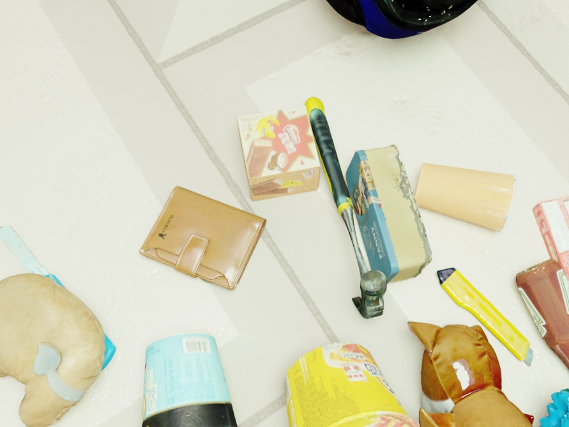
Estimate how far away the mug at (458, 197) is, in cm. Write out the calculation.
Opposite edges: (416, 182), (510, 206)
True size parallel to the image plane ≈ 13.0 cm
Apparent size = sqrt((510 - 416)^2 + (206 - 182)^2) = 97 px
Focal length ≈ 590 px
Depth = focal length * true size / apparent size = 590 * 13.0 / 97 = 79.1 cm
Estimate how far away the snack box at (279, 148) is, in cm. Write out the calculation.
Opposite edges: (273, 111), (288, 195)
True size parallel to the image plane ≈ 11.3 cm
Apparent size = sqrt((288 - 273)^2 + (195 - 111)^2) = 85 px
Depth = focal length * true size / apparent size = 590 * 11.3 / 85 = 78.4 cm
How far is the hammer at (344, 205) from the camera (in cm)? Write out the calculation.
Opposite edges: (316, 97), (371, 318)
True size parallel to the image plane ≈ 29.5 cm
Apparent size = sqrt((371 - 316)^2 + (318 - 97)^2) = 228 px
Depth = focal length * true size / apparent size = 590 * 29.5 / 228 = 76.3 cm
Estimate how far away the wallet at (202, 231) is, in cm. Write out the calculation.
Opposite edges: (157, 218), (250, 259)
True size parallel to the image plane ≈ 13.1 cm
Apparent size = sqrt((250 - 157)^2 + (259 - 218)^2) = 102 px
Depth = focal length * true size / apparent size = 590 * 13.1 / 102 = 75.8 cm
